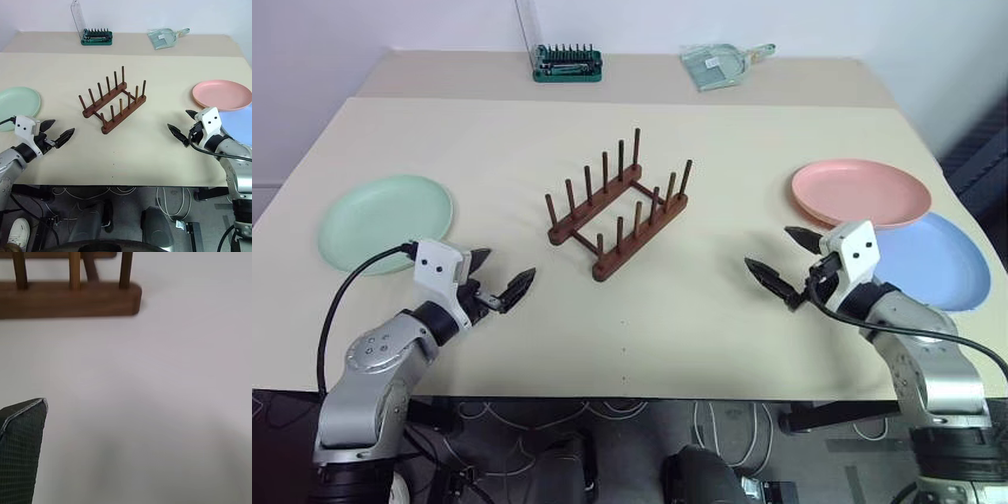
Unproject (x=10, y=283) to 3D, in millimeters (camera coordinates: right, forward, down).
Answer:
(-85, 232, -69)

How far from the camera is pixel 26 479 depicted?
8.2cm

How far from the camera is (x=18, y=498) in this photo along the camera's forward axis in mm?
76

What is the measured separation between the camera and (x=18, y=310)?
0.23m

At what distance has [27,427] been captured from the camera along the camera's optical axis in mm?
84

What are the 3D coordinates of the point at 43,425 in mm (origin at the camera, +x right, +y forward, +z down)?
(-26, 100, 15)

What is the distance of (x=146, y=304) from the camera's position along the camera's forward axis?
27.2 centimetres

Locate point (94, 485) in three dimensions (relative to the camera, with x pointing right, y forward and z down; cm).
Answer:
(-1.3, 13.3, 4.6)

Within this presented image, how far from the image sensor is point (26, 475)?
0.270ft

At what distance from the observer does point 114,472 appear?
0.462ft

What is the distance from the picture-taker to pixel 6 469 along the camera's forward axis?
7.0 centimetres

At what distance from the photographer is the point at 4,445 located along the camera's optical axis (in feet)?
0.23
